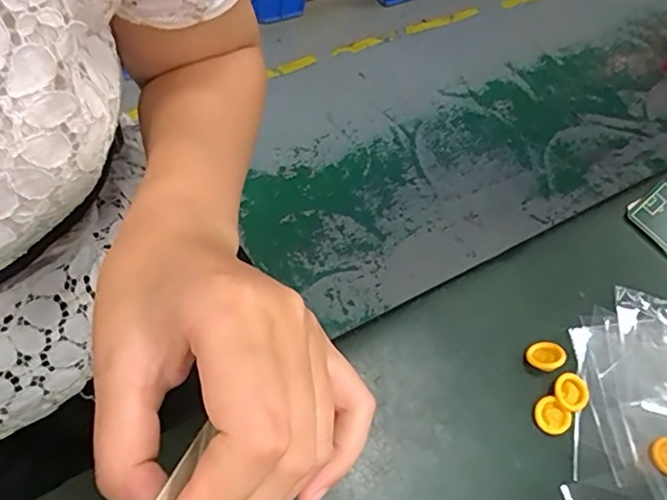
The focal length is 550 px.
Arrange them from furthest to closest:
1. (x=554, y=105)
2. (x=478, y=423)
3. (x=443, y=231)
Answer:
(x=554, y=105), (x=443, y=231), (x=478, y=423)

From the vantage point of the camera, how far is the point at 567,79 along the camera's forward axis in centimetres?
161.8

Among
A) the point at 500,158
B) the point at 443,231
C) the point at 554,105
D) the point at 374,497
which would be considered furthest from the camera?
the point at 554,105

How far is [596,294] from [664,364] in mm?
55

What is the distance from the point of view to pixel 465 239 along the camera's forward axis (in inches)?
50.76

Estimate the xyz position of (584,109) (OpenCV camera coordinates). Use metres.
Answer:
(0.743, -0.416, 1.641)

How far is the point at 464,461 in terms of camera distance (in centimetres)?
28.9

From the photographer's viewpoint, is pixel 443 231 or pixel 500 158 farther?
pixel 500 158

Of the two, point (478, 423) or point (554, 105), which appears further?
point (554, 105)

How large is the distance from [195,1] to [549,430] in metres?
0.287

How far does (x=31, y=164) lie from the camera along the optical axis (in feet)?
0.773

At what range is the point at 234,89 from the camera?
32.7 centimetres

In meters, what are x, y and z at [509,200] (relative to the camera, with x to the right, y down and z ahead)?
(0.434, -0.121, 1.363)

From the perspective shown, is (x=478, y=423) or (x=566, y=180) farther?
(x=566, y=180)

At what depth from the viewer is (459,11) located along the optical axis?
1.700 meters

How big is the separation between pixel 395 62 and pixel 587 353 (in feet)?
4.439

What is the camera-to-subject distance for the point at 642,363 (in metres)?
0.331

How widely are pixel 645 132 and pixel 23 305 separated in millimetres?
1714

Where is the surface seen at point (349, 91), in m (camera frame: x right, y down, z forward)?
(0.042, -0.415, 1.453)

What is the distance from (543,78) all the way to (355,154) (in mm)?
665

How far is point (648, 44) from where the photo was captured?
70.70 inches

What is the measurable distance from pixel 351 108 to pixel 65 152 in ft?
4.033

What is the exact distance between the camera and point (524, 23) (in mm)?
1749
